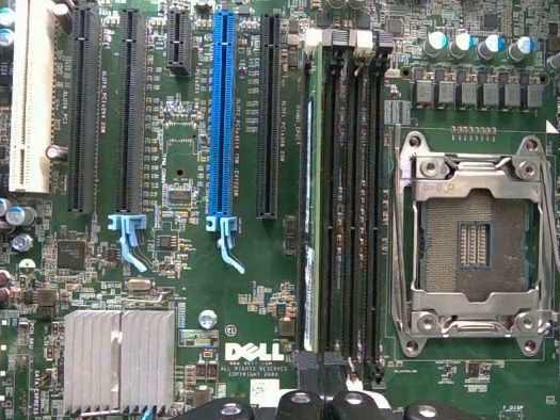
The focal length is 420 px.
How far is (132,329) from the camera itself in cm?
18.5

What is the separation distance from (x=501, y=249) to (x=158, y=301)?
16.0 centimetres

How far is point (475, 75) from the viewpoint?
7.66 inches

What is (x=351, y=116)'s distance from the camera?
0.631ft

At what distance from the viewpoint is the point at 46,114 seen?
18.8 centimetres

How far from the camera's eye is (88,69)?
185 mm

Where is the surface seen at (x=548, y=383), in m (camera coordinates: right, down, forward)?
(0.128, 0.083, 0.193)

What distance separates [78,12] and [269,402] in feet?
0.635

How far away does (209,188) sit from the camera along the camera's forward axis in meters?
0.187

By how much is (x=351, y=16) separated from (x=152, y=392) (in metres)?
0.193

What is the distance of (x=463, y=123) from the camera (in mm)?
195

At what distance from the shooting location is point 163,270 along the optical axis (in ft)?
0.633

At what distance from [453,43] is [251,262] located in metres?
0.138

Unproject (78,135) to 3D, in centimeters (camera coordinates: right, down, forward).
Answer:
(-8.9, -3.3, 18.8)

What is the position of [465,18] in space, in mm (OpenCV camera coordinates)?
(89, -92, 196)

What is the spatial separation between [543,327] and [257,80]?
0.175 metres

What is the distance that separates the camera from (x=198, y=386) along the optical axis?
192 millimetres

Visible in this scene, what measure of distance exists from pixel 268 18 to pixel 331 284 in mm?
122
